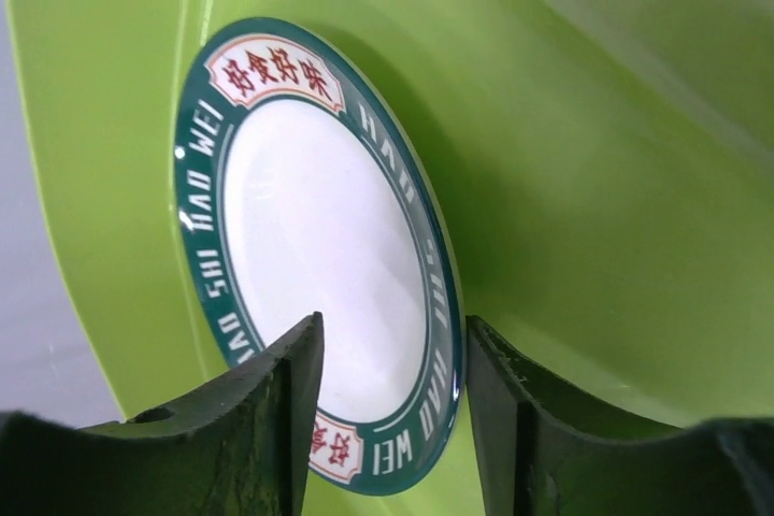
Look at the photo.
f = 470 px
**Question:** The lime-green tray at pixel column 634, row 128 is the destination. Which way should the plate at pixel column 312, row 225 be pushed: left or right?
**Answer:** Right.

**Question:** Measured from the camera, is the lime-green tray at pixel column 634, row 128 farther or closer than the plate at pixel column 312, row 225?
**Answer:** Closer.

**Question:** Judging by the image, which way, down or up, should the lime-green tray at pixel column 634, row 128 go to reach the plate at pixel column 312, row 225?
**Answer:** Down.

